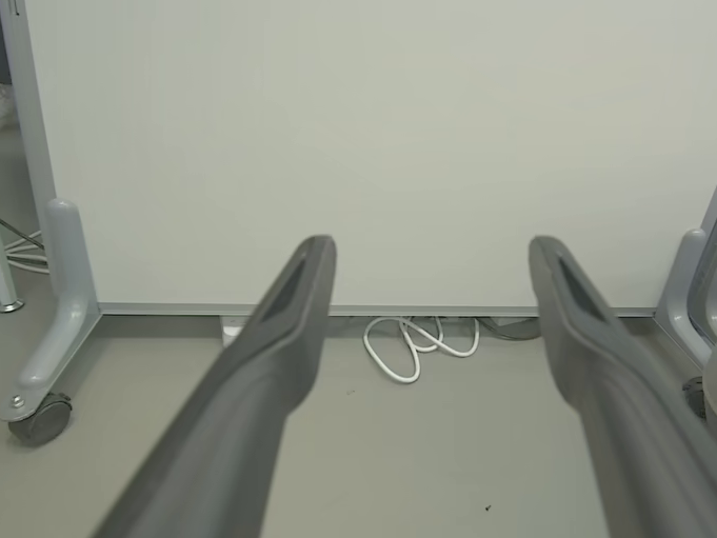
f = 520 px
Depth to point (344, 114), please.
A. 32 centimetres B. 67 centimetres C. 15 centimetres
B. 67 centimetres
For this photo, is point (574, 21) or point (110, 446) closer to the camera?
A. point (574, 21) B. point (110, 446)
A. point (574, 21)
Hey, which is nearer the camera, point (500, 286) or point (381, 519)?
A. point (500, 286) B. point (381, 519)
B. point (381, 519)
Distance from point (110, 446) to point (466, 95)?
A. 30 centimetres B. 63 centimetres
B. 63 centimetres
Check which of point (466, 95) and point (181, 275) is farther from the camera.
A. point (181, 275) B. point (466, 95)
A. point (181, 275)
